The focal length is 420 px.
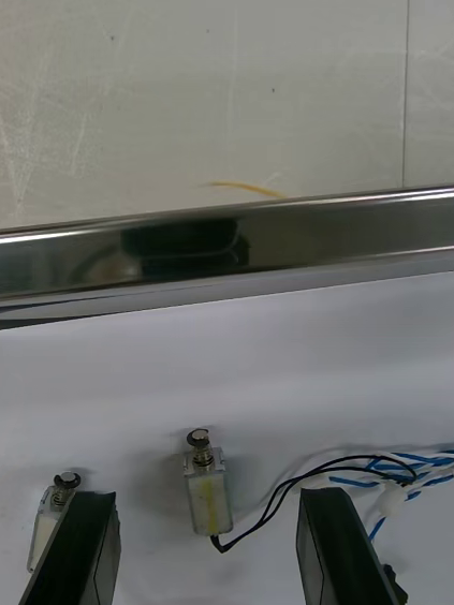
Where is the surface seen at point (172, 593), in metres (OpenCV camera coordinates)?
(-0.017, 0.092, 0.130)

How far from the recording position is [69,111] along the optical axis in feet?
0.305

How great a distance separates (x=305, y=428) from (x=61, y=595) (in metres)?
0.072

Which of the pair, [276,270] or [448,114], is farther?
[448,114]

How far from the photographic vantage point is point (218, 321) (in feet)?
0.356

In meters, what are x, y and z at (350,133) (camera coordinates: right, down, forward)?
(0.030, -0.041, 0.102)

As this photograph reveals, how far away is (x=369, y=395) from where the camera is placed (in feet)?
0.392

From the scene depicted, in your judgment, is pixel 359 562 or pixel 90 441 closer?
pixel 359 562

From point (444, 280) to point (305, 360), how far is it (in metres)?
0.042

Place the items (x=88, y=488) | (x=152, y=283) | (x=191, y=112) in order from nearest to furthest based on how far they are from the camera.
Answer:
(x=152, y=283)
(x=191, y=112)
(x=88, y=488)

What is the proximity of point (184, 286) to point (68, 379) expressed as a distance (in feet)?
0.166

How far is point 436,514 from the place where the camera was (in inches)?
5.27

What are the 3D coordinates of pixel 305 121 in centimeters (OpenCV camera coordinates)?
(1.8, -4.3, 10.0)

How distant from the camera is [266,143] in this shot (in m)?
0.100

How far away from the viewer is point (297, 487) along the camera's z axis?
0.410 feet

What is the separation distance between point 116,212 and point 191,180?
0.019m

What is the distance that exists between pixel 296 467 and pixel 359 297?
2.07 inches

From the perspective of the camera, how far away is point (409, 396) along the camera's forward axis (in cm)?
12.1

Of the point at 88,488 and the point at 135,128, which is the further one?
the point at 88,488

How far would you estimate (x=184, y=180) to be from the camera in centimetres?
10.0

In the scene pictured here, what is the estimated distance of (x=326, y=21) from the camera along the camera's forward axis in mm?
95

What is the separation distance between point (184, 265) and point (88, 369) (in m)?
0.050

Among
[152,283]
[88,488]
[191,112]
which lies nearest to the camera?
[152,283]
